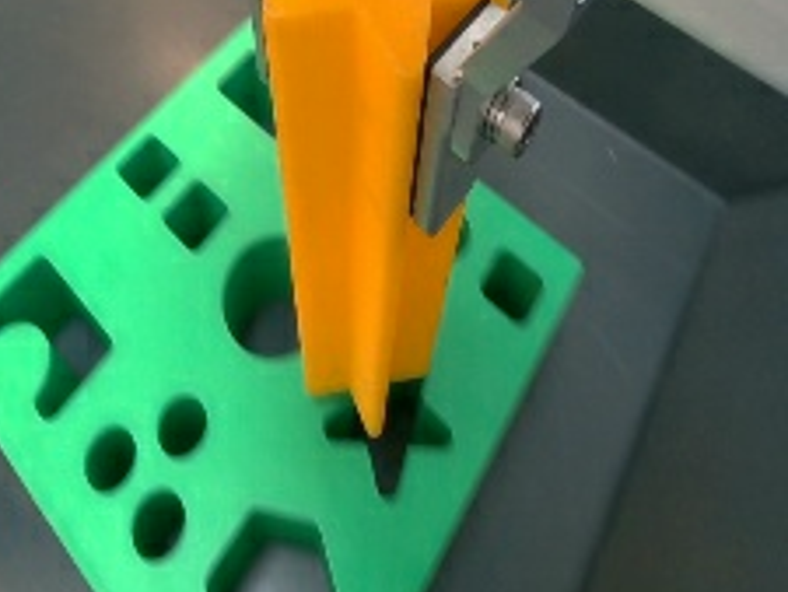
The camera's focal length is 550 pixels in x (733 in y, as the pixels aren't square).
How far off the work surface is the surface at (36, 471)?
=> 2.0 inches
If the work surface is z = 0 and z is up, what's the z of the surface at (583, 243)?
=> 0.0 inches
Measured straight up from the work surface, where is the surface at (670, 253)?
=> 0.0 inches
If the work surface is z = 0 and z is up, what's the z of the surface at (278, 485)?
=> 2.0 inches
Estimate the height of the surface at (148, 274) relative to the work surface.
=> 2.0 inches
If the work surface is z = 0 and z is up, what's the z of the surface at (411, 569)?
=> 2.0 inches
